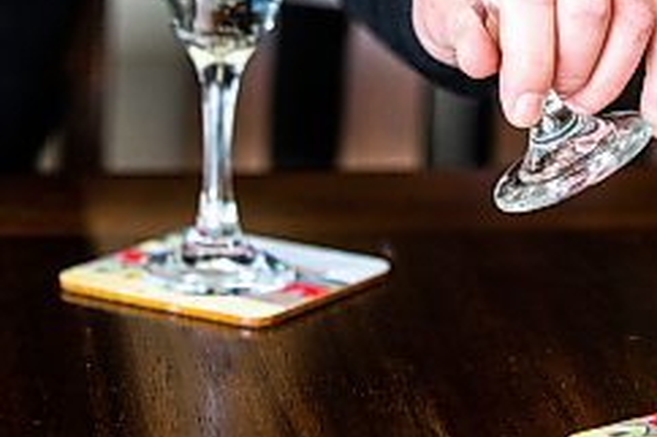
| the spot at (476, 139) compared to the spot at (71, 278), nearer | the spot at (71, 278) |
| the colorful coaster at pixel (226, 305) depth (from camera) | 1.36 m |
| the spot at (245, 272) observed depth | 1.39 m |
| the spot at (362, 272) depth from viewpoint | 1.42 m |
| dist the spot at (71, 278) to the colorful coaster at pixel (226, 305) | 0.07 m |
